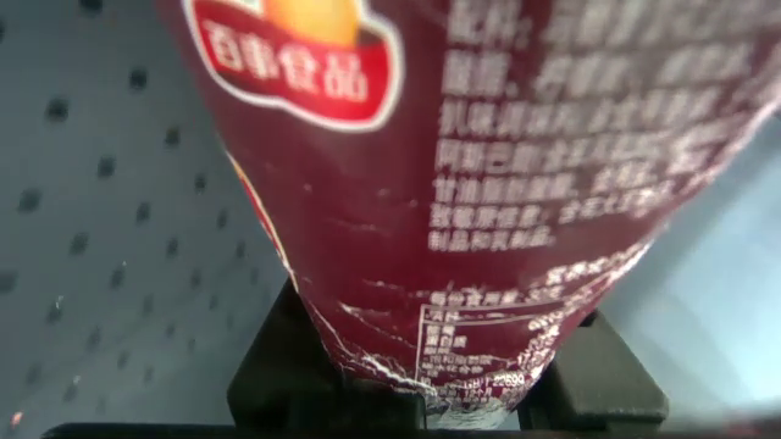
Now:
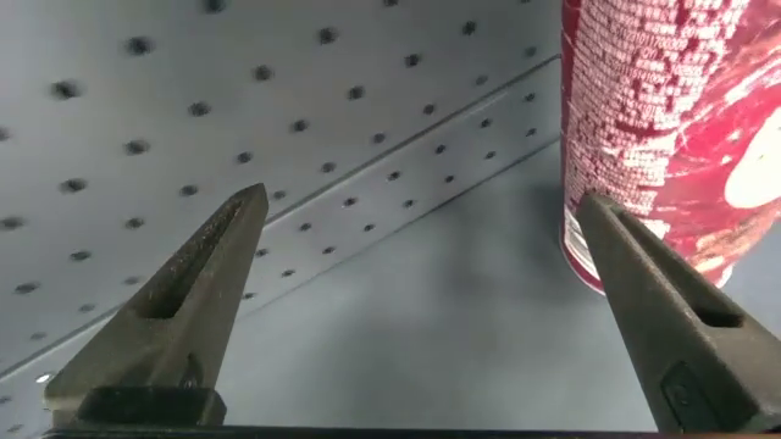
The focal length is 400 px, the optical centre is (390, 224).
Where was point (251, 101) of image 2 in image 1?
[131, 233]
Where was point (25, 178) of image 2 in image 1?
out of view
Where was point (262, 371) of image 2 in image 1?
out of view
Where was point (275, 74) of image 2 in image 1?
[155, 212]
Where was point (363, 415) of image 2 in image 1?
out of view
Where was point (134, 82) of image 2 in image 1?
[17, 229]
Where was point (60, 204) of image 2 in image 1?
out of view
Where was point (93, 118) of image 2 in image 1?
out of view
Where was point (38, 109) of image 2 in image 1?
out of view
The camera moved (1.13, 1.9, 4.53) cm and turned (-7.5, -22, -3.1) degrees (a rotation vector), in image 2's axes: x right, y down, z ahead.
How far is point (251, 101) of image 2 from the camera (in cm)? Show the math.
In image 1: (131, 233)
Lens distortion: small
Without the rotation = (131, 233) rotated by (7.5, 22, 3.1) degrees = (313, 174)
Shift in y = 174 - 101 = 73 px
Pixels from centre = 174 - 224 = -50 px
Depth = (focal length * move down - pixels from centre * move ahead) / shift = (400 * 1.9 - (-50) * 4.53) / 73 = (760 - (-226.5)) / 73 = 986.5 / 73 = 13.5 cm
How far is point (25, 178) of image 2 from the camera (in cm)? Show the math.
In image 1: out of view, so can't triangulate
Depth by eye ~ 12.2 cm
